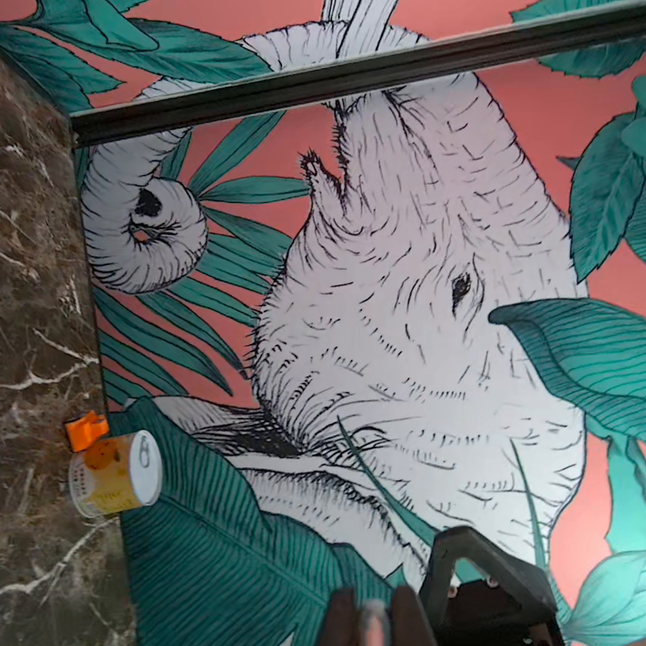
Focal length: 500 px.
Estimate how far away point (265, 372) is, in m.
0.691
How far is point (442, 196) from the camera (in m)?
0.721
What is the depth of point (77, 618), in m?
0.477
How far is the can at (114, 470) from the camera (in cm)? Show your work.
Actual size ~ 7.4 cm
Opposite edges: (105, 437), (125, 510)
Size in the image = sqrt((125 - 105)**2 + (510 - 437)**2) = 76 px
Depth = focal length * actual size / size in the image = 500 * 7.4 / 76 = 48.7 cm
